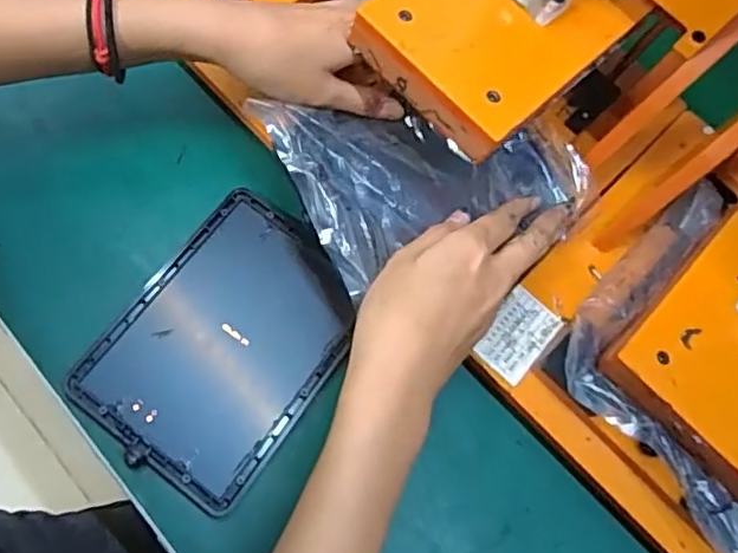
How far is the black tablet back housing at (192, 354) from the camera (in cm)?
40.1
